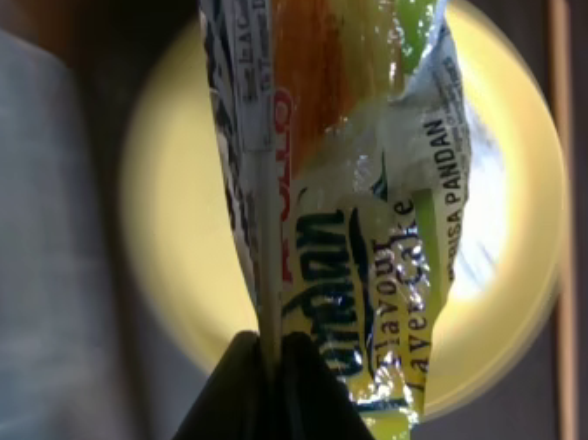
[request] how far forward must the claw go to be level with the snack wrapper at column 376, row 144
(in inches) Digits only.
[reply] 0.7
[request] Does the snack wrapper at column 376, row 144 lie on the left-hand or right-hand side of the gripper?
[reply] right
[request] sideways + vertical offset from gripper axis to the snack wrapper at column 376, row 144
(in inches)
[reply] 0.8 to the right, 1.2 up
